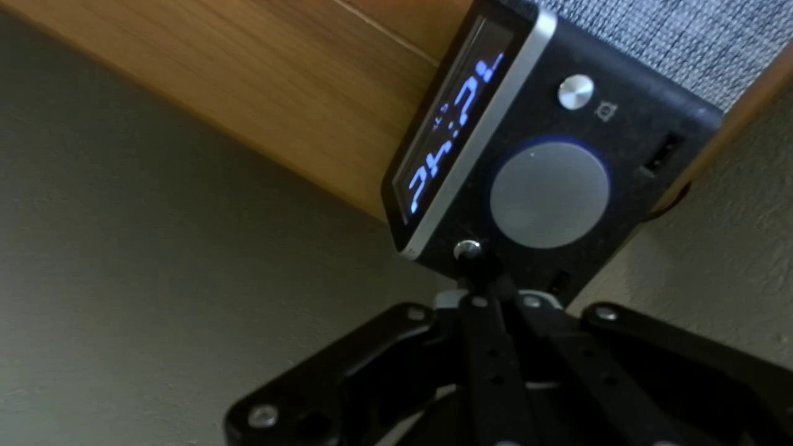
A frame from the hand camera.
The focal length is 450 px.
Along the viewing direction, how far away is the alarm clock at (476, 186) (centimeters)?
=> 15.8 cm
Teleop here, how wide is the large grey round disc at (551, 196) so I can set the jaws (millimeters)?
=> 39 mm
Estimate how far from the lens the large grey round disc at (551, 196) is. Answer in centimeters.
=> 15.4 cm
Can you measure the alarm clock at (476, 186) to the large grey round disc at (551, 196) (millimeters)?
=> 25 mm
